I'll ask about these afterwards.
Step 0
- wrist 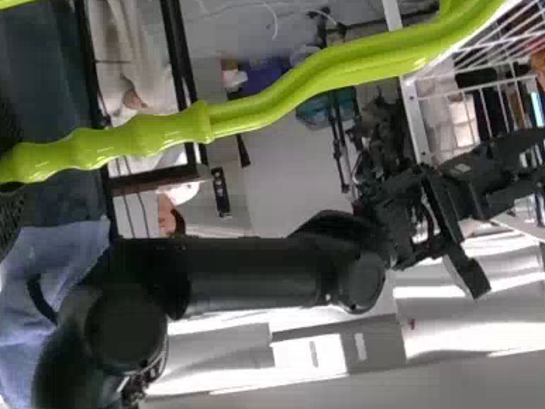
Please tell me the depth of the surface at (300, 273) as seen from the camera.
0.573 metres, roughly.
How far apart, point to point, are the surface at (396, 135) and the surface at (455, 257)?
Estimated: 2.712 metres.
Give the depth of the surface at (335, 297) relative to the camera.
Close to 0.591 metres.
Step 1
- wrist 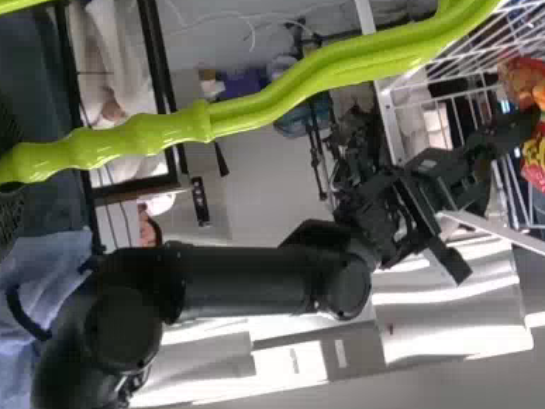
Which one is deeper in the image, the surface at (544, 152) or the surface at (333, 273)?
The surface at (544, 152) lies farther out.
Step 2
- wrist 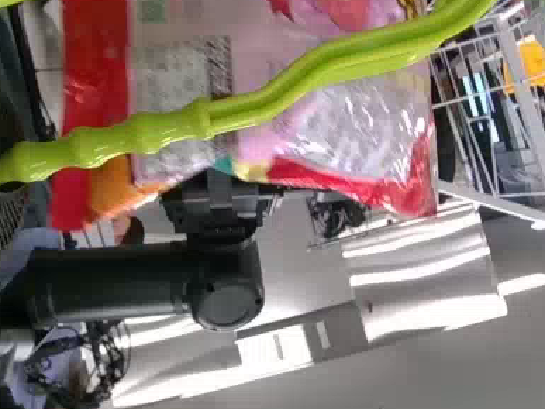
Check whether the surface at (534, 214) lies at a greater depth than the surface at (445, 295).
No
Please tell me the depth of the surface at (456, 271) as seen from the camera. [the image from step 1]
Close to 0.725 metres.
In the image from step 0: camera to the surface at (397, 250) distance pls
Estimated at 0.654 metres.
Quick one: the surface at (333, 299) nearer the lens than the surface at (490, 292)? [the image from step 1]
Yes
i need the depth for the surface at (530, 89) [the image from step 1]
The depth is 0.699 metres.
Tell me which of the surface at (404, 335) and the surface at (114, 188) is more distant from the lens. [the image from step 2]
The more distant is the surface at (404, 335).
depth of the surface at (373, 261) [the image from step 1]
The depth is 0.676 metres.
